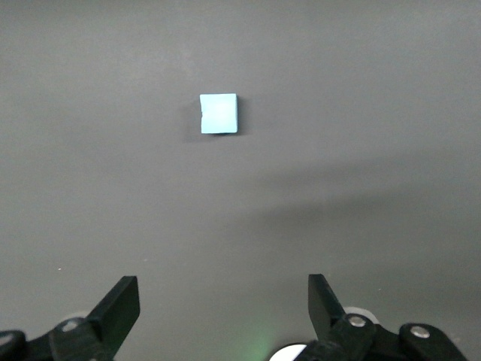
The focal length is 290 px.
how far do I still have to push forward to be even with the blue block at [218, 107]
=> Roughly 33 cm ahead of the tips.
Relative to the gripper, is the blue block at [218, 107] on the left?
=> Yes.
